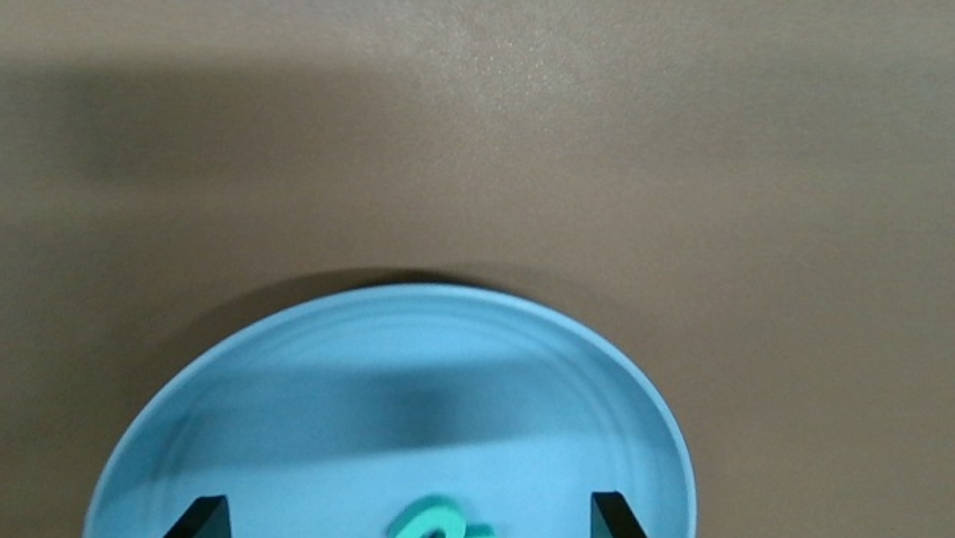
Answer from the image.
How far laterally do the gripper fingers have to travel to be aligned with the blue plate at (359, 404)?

Maybe 19 millimetres left.

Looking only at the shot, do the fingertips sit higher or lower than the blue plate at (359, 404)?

The fingertips are lower in the shot.

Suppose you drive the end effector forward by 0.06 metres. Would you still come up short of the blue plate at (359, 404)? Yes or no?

no

